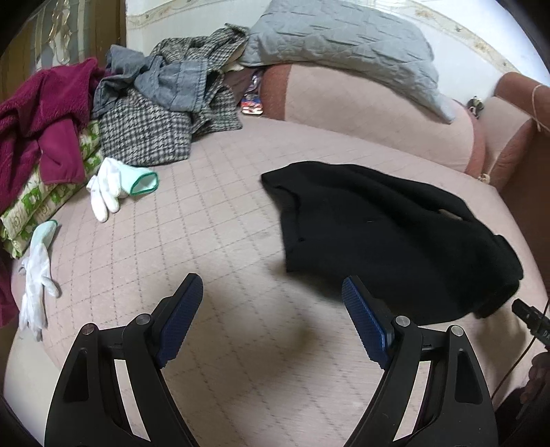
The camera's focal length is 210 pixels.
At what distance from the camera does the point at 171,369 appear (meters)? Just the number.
0.121

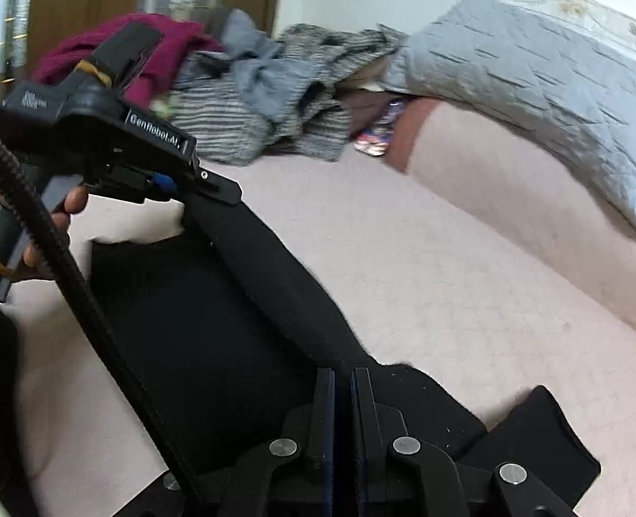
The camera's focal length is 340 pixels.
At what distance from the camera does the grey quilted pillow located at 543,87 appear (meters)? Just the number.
0.424

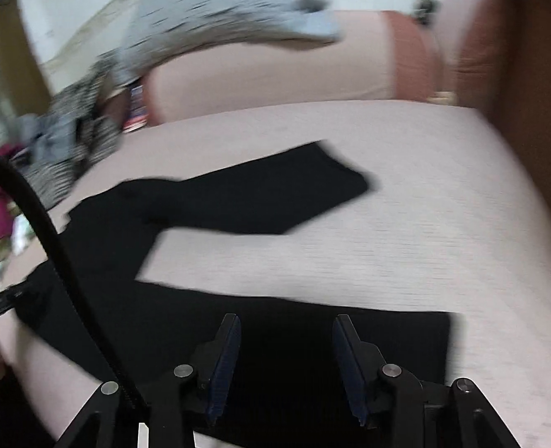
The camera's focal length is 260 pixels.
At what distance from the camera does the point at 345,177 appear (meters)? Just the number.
0.278

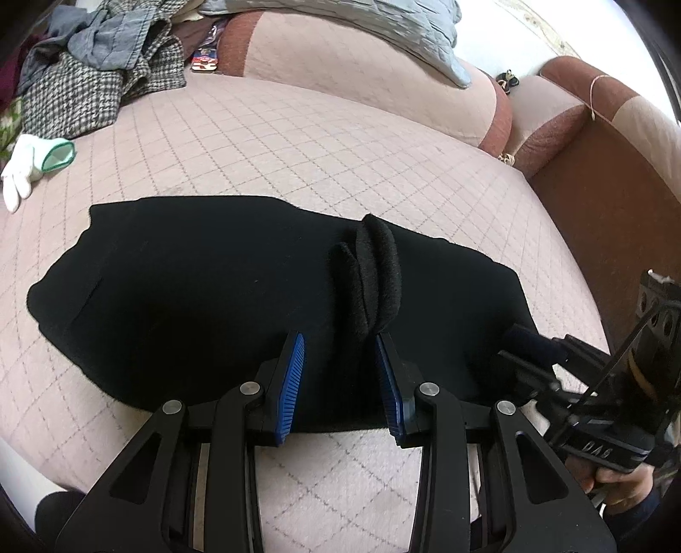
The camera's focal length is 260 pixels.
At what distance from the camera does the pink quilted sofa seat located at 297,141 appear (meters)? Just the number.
0.279

